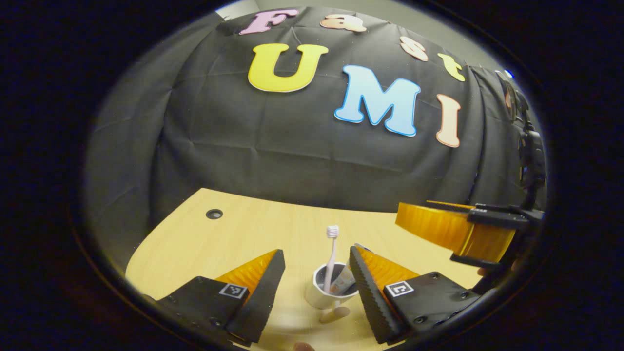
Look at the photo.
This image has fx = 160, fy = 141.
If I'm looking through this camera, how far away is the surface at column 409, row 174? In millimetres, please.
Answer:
640
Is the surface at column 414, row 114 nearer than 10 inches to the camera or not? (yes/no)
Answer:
No
